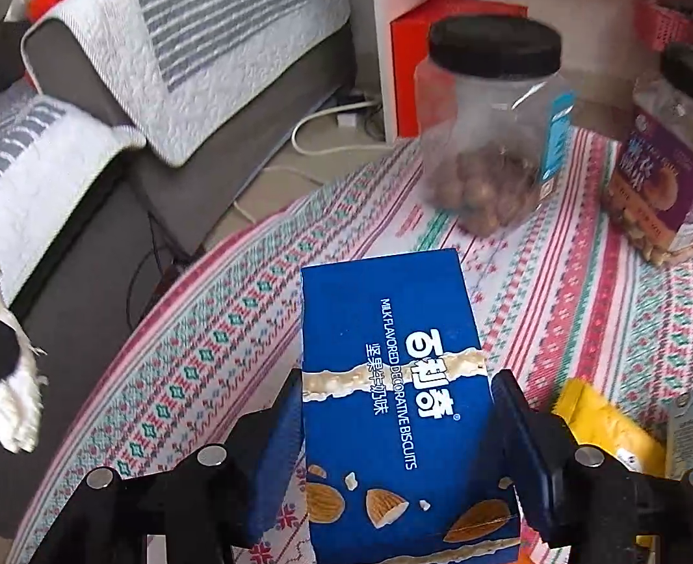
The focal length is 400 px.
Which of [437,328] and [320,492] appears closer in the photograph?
[320,492]

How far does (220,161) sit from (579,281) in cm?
62.7

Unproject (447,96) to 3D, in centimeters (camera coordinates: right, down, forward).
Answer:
(6.3, -12.2, 23.7)

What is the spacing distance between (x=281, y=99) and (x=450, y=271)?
79.4 centimetres

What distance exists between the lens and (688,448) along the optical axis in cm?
14.1

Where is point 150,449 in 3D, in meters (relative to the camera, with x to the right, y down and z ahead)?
(-0.140, 0.114, 0.237)

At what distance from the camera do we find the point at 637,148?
0.768ft

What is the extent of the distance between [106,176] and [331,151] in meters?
0.524

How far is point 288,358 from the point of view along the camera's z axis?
0.268 metres

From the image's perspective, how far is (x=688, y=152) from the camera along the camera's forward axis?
7.18 inches

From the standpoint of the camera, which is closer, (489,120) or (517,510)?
(517,510)

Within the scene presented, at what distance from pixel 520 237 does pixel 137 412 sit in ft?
1.060

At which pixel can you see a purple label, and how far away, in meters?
(684,162), 0.189 meters

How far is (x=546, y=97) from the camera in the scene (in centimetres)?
21.5

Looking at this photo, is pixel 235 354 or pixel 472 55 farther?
pixel 235 354

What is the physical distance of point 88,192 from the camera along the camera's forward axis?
45.3 centimetres

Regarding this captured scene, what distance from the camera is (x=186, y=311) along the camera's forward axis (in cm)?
30.7

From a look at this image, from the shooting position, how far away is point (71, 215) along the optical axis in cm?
43.3
